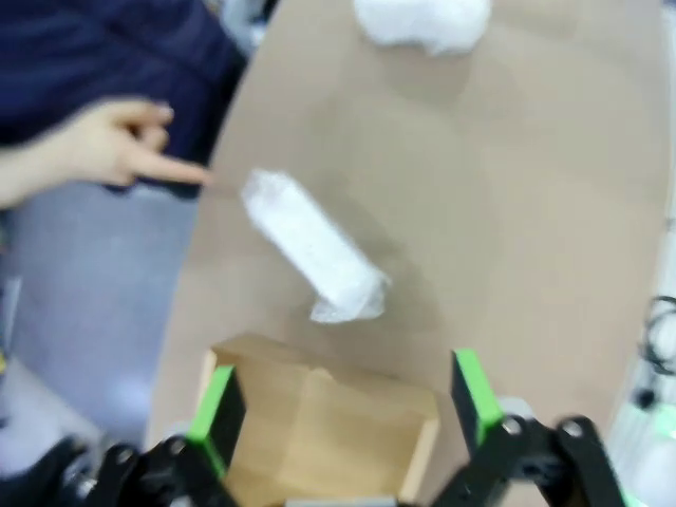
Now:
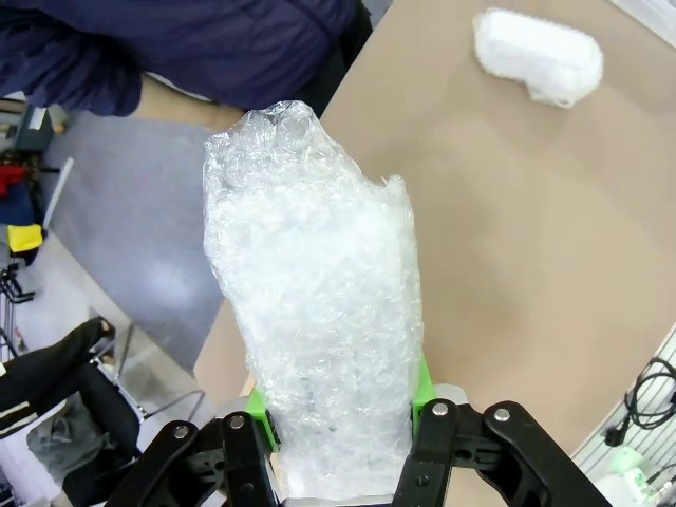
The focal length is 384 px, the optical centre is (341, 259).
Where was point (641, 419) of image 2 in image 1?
[667, 366]
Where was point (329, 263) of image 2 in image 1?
moved
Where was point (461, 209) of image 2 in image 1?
[387, 182]
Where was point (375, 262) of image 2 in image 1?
moved
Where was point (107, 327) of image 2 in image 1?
[80, 444]
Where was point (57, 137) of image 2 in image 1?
[2, 257]
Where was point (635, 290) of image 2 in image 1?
[607, 214]
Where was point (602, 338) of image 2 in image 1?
[591, 277]
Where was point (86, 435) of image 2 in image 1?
out of view
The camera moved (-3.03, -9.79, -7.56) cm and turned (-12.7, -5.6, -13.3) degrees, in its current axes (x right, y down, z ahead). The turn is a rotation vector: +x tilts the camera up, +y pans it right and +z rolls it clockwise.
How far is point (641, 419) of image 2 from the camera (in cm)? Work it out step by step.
In image 1: (667, 366)
Lens distortion: too large to triangulate
Depth ≈ 53.2 cm
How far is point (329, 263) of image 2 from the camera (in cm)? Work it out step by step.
In image 1: it moved, so can't triangulate
Depth ≈ 10.0 cm
